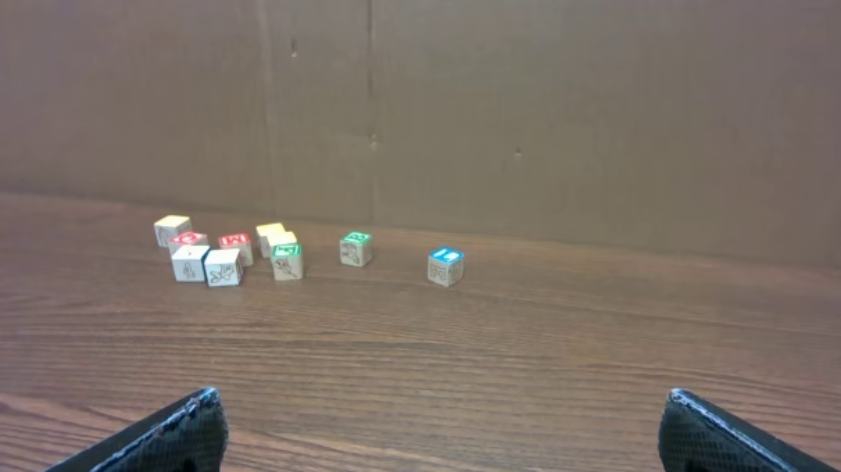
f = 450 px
the green block at x=358, y=238 camera range: 53 cm.
L/R of the green block at x=358, y=238 w.r.t. gripper: Left.
end effector to the cube at x=446, y=258 axial: 37 cm.
